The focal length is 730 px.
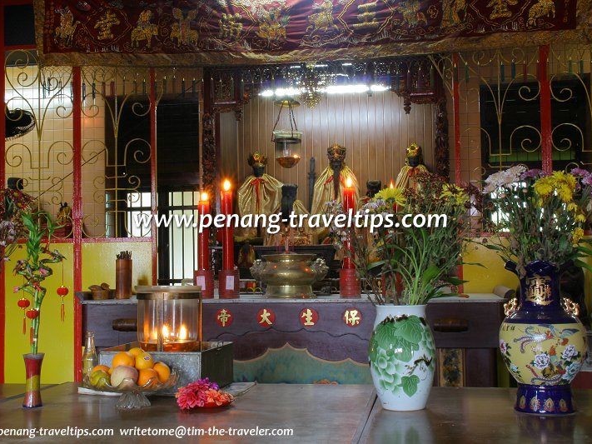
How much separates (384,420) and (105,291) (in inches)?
109

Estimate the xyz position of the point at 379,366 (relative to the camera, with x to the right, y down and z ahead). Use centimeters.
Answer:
(20, 35, 177)

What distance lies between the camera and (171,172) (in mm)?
8560

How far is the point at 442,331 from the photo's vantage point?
367 centimetres

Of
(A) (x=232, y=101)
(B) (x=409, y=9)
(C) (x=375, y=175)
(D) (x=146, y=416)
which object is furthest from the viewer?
(C) (x=375, y=175)

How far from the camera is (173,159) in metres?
8.59

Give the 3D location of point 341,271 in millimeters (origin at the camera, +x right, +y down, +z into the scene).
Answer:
(242, 260, 3852)

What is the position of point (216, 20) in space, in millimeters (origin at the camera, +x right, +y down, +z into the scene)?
(-508, -1280, 4617)

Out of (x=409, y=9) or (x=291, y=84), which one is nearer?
(x=409, y=9)

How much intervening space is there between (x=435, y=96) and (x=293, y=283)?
2.31 m

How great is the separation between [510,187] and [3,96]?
421 centimetres

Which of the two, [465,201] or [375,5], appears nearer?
[465,201]

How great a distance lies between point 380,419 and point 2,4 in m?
4.40

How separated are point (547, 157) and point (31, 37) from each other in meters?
3.52

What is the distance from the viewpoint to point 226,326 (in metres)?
3.85

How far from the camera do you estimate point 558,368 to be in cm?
166

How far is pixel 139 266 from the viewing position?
15.9ft

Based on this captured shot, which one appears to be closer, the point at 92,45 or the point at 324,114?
the point at 92,45

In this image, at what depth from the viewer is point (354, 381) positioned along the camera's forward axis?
12.1ft

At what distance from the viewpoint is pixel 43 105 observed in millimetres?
8018

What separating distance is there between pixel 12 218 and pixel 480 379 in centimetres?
248

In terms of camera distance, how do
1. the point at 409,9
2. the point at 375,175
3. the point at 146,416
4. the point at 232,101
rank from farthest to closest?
the point at 375,175 > the point at 232,101 > the point at 409,9 > the point at 146,416

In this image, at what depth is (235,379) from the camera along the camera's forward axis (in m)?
3.75
